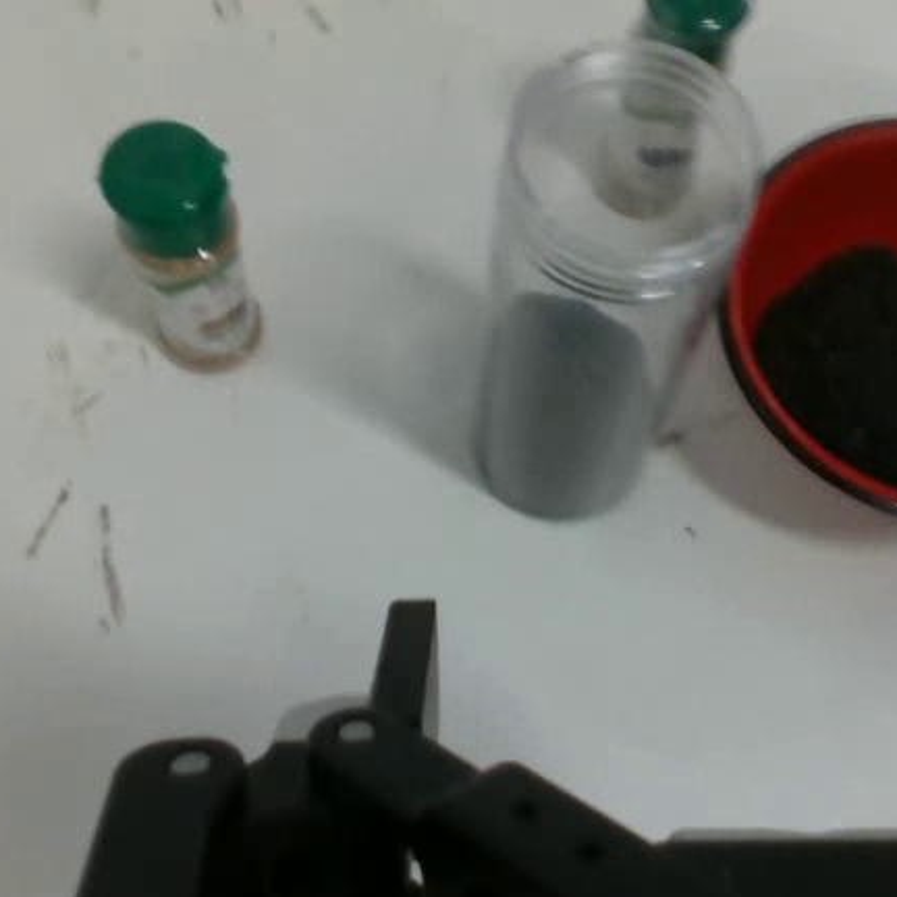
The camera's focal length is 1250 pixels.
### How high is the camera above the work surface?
42.9 centimeters

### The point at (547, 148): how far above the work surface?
17.5 centimeters

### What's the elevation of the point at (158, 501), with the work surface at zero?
0.0 centimeters

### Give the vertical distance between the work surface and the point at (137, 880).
31.0 centimeters

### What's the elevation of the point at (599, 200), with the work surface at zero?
16.3 centimeters

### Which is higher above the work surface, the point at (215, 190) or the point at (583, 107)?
the point at (583, 107)

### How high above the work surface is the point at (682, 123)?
17.5 centimeters

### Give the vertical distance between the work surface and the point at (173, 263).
7.7 centimeters

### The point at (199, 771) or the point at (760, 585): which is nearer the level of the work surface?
the point at (760, 585)

